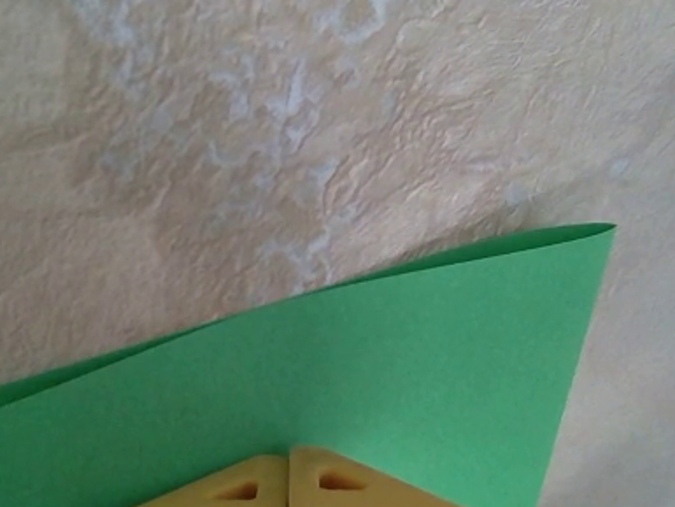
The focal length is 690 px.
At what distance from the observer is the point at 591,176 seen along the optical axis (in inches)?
4.48

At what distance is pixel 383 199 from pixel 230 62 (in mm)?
28

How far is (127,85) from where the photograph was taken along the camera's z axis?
2.37 inches

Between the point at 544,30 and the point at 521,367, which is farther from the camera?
the point at 521,367

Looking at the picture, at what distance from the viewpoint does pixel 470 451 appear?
119 mm

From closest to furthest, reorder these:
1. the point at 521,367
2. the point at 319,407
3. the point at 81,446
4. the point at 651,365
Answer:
the point at 81,446 → the point at 319,407 → the point at 521,367 → the point at 651,365

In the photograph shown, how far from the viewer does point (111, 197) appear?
6.3cm

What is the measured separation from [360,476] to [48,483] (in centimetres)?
3.6

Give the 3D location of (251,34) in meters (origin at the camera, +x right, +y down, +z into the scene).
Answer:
(-0.008, -0.022, 0.066)

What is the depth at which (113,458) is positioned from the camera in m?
0.07

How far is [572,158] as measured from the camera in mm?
108

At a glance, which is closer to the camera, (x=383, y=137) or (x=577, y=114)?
(x=383, y=137)

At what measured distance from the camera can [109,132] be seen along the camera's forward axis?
2.40 inches

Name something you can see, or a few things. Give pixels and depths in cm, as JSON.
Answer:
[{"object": "paper", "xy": [337, 360], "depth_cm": 9.0}]

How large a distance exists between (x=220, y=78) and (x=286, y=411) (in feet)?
0.14

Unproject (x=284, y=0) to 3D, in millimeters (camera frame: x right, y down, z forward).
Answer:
(-5, -25, 67)

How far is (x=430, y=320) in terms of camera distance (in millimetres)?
98
